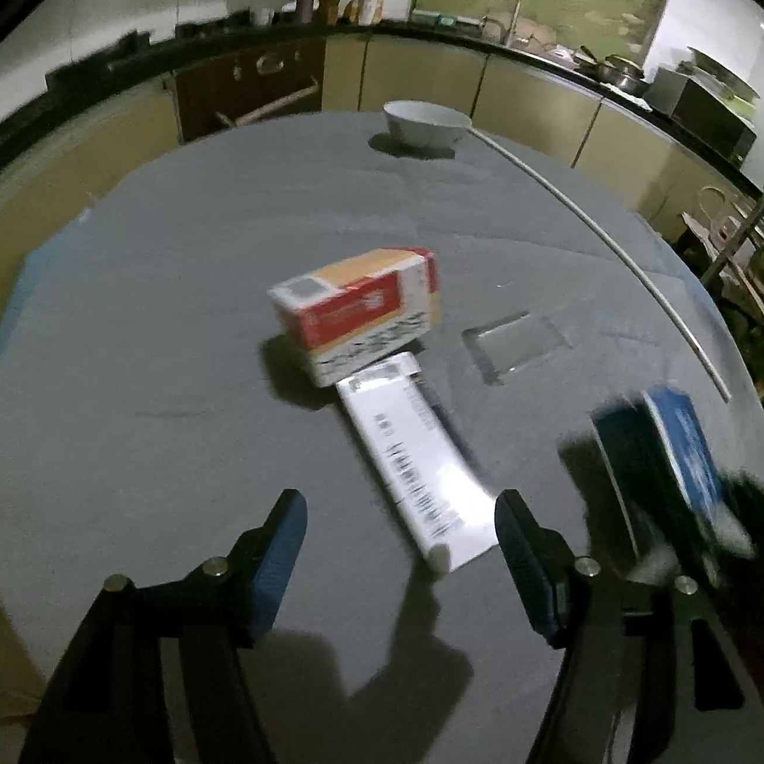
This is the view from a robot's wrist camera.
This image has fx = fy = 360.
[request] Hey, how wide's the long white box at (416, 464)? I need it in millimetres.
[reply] It's about 40 mm across.
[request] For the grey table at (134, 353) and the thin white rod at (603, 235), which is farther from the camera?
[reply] My answer is the thin white rod.
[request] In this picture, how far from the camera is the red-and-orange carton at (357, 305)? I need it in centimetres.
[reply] 16.8 cm.
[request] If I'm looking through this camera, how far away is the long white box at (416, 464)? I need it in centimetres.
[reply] Its depth is about 17.3 cm.
